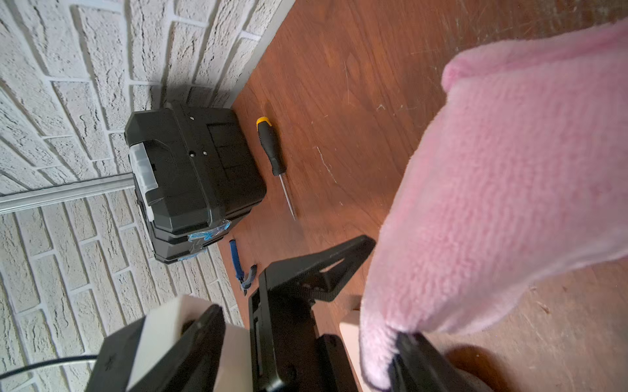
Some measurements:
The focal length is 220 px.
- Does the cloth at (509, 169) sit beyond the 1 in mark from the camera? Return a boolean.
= True
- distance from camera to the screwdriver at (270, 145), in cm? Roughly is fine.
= 34
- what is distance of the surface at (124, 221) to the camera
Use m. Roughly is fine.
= 0.71
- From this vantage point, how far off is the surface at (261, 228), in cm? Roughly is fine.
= 48
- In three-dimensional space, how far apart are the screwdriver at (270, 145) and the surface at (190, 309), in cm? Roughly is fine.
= 27
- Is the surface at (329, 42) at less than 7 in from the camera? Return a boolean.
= False
